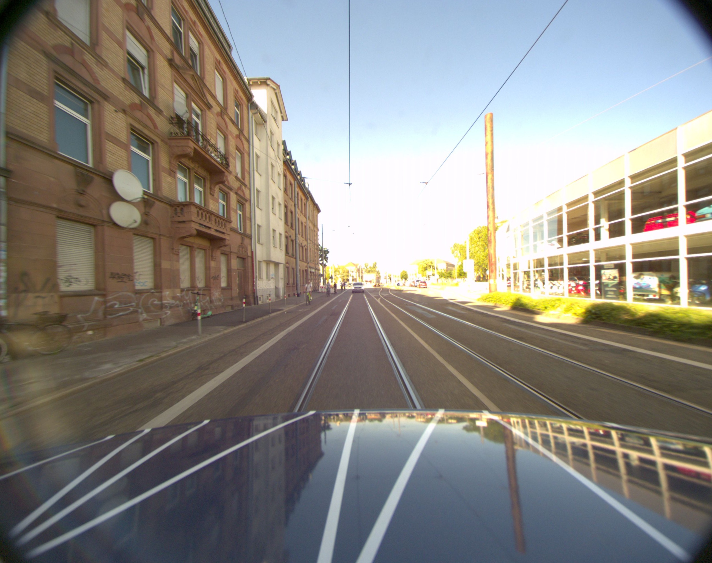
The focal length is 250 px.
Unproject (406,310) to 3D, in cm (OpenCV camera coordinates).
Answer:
(257, 140, 1318)

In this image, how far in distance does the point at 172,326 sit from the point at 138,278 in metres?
2.15

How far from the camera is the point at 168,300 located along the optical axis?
32.5ft

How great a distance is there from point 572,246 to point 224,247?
20.0 metres

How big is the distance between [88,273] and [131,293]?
4.19 ft

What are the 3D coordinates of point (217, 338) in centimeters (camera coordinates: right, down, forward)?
(-452, 175, 804)

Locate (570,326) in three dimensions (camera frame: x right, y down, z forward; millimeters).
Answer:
(6762, 1334, 7929)

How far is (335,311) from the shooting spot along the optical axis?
14.4 metres

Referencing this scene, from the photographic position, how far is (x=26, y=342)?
5393 mm

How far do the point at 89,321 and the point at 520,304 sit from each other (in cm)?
1655

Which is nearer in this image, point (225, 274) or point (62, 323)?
point (62, 323)

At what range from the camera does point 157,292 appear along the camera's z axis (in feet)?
31.0

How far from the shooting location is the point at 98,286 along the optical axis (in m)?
7.33

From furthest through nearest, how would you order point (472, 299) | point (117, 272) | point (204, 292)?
point (472, 299) → point (204, 292) → point (117, 272)

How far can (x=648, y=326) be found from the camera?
658 cm

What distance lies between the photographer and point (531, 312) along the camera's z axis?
36.2 feet

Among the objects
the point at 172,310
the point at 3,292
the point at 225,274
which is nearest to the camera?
the point at 3,292

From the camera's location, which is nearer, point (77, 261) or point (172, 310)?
point (77, 261)

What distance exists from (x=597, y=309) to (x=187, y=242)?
627 inches

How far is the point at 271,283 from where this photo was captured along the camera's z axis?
70.4 feet

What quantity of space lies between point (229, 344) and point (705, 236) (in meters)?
17.9

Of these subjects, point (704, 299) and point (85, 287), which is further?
point (704, 299)

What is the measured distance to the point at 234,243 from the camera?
15.3 meters
